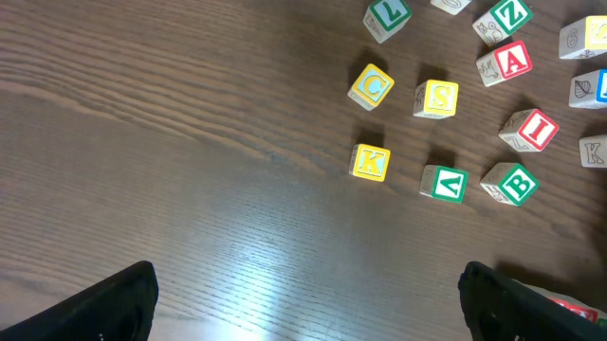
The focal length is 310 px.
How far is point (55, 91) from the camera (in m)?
0.31
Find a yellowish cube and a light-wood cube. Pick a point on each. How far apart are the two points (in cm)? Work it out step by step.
Yellowish cube: at (372, 86), depth ≈ 28.3 cm
Light-wood cube: at (529, 129), depth ≈ 28.4 cm
Gap across the image ≈ 15.2 cm
Depth gap = 28.4 − 28.3 = 0.1 cm
Distance = √(gap across the image² + depth gap²) = √(15.2² + 0.1²) = 15.2 cm
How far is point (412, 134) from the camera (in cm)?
31.4
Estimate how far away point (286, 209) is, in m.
0.32
